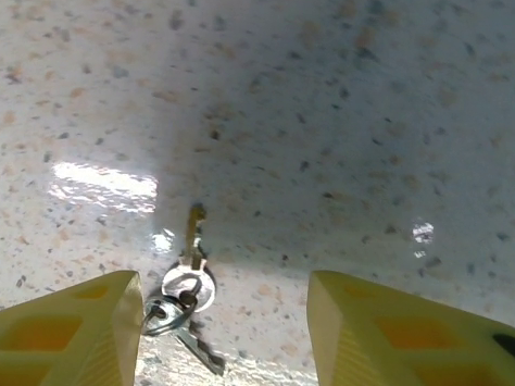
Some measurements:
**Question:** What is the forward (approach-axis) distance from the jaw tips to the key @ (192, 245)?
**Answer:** 0.7 in

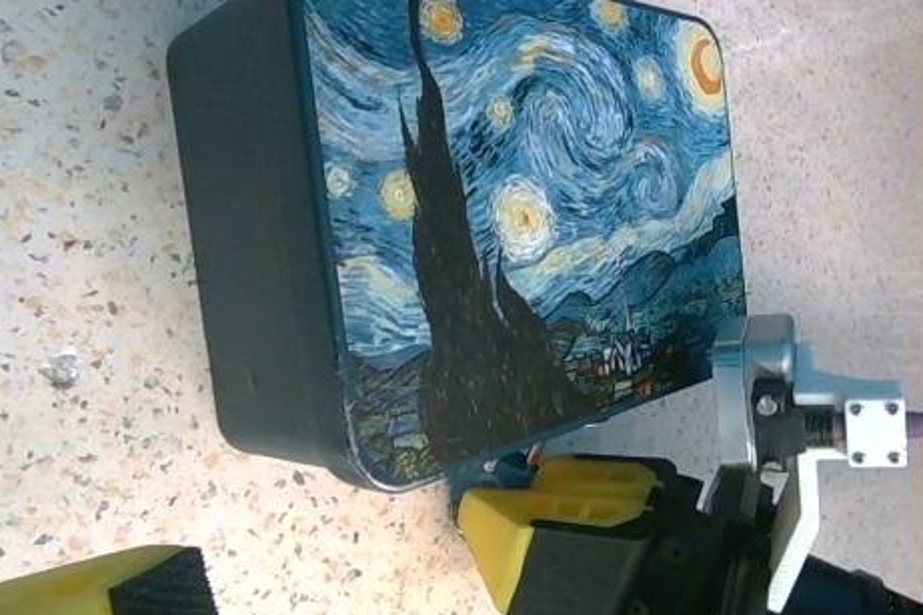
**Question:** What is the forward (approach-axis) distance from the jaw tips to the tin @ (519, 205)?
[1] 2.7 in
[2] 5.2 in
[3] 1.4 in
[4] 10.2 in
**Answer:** 2

